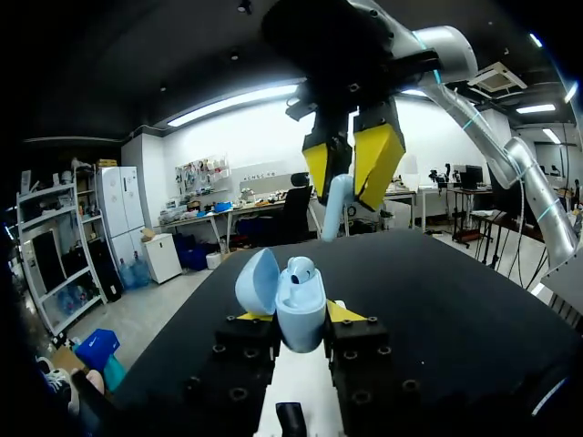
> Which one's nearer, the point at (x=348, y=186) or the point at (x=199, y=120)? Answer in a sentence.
The point at (x=348, y=186) and the point at (x=199, y=120) differ in depth, and the closer of them is the point at (x=348, y=186).
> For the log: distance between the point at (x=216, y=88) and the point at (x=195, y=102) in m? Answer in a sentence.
The actual distance between the point at (x=216, y=88) and the point at (x=195, y=102) is close to 0.47 meters.
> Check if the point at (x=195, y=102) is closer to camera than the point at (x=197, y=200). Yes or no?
yes
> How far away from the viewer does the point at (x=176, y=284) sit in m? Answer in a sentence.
The estimated depth of the point at (x=176, y=284) from the camera is 2.03 meters.
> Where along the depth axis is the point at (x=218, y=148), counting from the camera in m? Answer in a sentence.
In this image, the depth of the point at (x=218, y=148) is roughly 2.90 meters.
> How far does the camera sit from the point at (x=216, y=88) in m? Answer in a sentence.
The range from the camera to the point at (x=216, y=88) is 2.16 meters.
